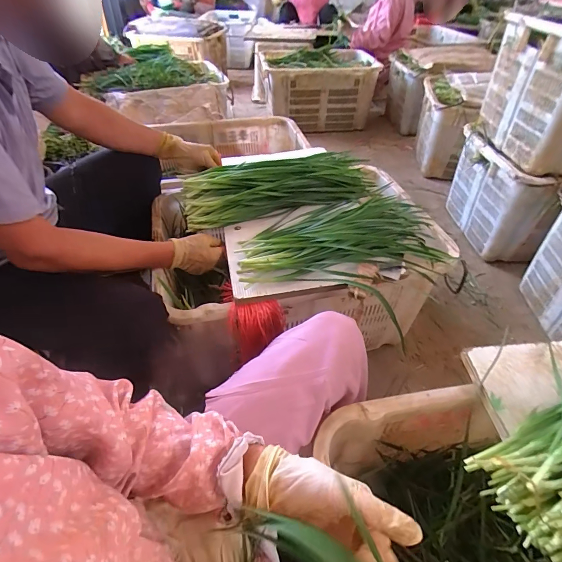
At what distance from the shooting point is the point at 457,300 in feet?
4.067

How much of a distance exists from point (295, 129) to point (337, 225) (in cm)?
83.8

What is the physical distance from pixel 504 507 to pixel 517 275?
116.8 centimetres

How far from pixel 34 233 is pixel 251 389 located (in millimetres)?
404

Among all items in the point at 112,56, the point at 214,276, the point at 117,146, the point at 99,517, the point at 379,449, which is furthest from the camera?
the point at 112,56

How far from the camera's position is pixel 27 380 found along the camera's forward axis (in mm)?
239

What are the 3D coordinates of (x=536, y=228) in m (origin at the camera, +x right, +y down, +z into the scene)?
(0.950, -0.195, 1.287)

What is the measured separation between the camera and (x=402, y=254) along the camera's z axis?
2.471 ft

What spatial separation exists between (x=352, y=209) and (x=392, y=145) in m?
1.765

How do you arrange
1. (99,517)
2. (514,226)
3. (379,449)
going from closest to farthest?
(99,517), (379,449), (514,226)

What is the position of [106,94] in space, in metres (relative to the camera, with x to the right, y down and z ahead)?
(-0.807, -0.864, 1.599)

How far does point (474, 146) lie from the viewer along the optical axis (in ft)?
4.608

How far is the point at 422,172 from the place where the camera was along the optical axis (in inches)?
79.68

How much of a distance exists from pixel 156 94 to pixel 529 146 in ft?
5.112

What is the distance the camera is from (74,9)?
77.4 cm

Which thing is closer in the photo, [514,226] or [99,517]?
[99,517]

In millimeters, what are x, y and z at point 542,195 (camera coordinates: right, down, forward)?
(870, -284, 1153)

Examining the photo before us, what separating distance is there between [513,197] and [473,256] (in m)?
0.343

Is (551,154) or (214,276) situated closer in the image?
(214,276)

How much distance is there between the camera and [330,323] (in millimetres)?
563

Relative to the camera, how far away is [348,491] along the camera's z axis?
11.66 inches

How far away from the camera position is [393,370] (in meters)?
1.027

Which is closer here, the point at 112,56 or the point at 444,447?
the point at 444,447
